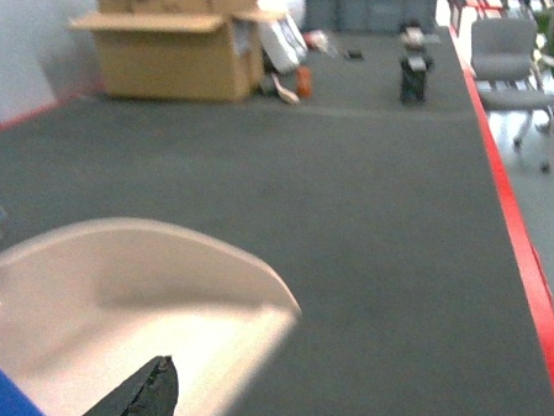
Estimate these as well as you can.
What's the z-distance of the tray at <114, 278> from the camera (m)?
Around 0.355 metres
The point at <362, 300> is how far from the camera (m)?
Around 0.655 metres
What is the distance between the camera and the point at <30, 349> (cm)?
Around 33.1 centimetres
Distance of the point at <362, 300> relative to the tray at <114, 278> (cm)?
Around 38.3 centimetres
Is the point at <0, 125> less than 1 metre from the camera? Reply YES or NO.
NO
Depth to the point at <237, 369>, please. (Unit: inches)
Around 11.2 inches
